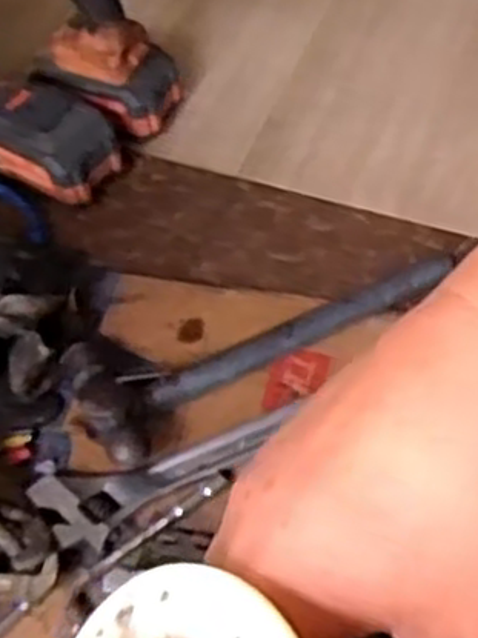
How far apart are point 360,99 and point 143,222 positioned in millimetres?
259

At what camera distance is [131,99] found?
979 mm

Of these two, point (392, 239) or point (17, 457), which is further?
point (392, 239)

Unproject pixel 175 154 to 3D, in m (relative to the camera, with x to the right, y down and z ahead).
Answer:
(-0.062, -0.163, 1.009)

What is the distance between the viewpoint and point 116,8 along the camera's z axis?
0.931 meters

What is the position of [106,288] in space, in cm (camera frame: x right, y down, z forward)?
(-11.6, -2.8, 91.7)

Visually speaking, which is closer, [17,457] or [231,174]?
[17,457]

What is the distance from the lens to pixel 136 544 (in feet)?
2.541

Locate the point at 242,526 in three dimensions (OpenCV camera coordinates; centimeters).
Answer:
(0.1, 5.1, 25.7)

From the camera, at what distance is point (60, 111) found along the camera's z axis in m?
0.961

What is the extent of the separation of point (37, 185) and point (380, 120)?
0.342 m

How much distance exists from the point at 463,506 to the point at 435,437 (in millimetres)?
17

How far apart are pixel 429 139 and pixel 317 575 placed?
817 mm

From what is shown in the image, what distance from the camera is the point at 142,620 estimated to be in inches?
10.49

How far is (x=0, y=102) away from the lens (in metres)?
0.969

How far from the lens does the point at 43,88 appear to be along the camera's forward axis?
96.8 centimetres

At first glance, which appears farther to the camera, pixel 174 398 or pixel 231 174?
pixel 231 174

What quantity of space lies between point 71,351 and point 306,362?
0.190 metres

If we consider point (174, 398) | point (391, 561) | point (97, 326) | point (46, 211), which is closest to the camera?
point (391, 561)

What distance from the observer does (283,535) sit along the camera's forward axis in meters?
0.243

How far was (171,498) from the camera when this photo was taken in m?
0.788

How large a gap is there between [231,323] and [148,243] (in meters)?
0.132

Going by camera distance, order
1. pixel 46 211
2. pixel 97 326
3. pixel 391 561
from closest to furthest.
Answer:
pixel 391 561, pixel 97 326, pixel 46 211
